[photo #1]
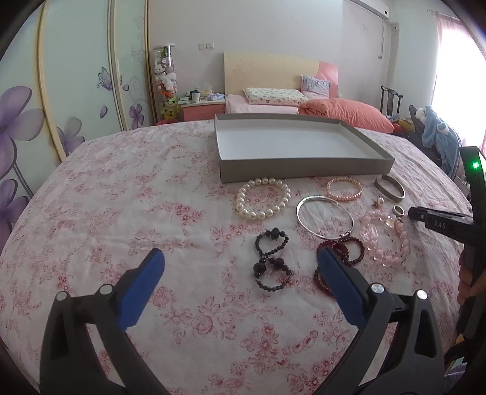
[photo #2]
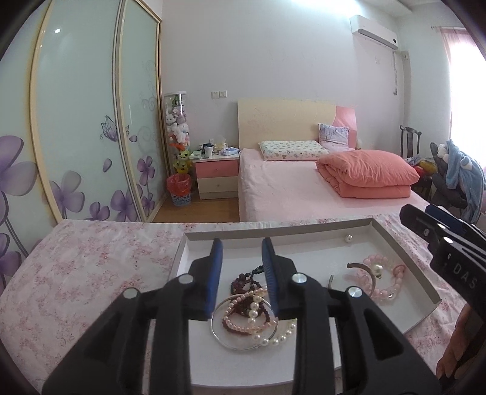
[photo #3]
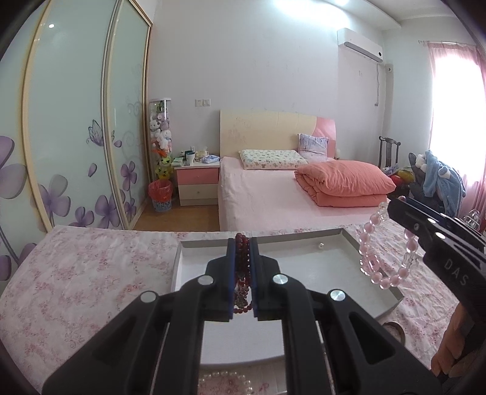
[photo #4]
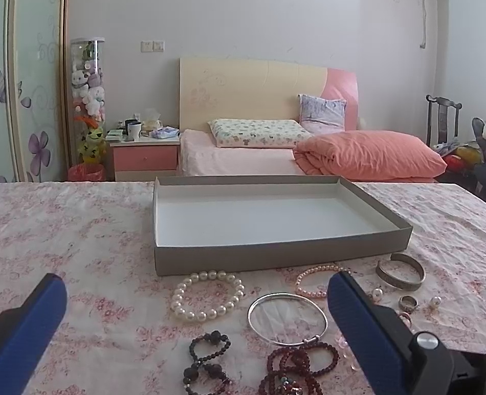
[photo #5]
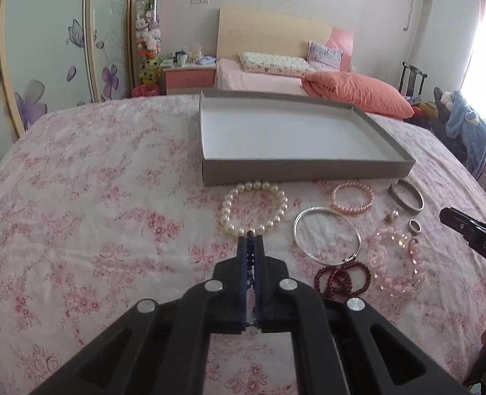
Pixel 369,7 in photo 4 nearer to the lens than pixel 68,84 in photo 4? no
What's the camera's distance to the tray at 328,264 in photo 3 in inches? Around 11.6 inches.
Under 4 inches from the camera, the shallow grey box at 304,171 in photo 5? no
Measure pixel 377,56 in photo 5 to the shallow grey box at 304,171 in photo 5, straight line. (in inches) Approximately 115.5 inches.
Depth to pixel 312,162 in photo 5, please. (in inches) Somewhere near 8.9 inches.
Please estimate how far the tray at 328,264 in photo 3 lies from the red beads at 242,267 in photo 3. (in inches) The distance is about 10.0 inches.
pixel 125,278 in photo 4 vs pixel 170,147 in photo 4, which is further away The farther one is pixel 170,147 in photo 4.
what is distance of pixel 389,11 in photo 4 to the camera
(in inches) 92.4 inches or so.
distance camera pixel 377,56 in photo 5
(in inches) I'd say 76.1 inches.
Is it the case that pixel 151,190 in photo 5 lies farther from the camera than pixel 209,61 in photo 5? no
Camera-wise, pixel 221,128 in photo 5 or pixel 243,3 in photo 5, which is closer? Pixel 221,128 in photo 5 is closest.
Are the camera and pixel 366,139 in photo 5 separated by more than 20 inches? no
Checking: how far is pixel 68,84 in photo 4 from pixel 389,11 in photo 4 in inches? Around 113.1 inches, point to point.
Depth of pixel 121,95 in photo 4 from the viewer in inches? The depth is 83.7 inches.
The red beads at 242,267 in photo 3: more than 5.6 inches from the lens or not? no
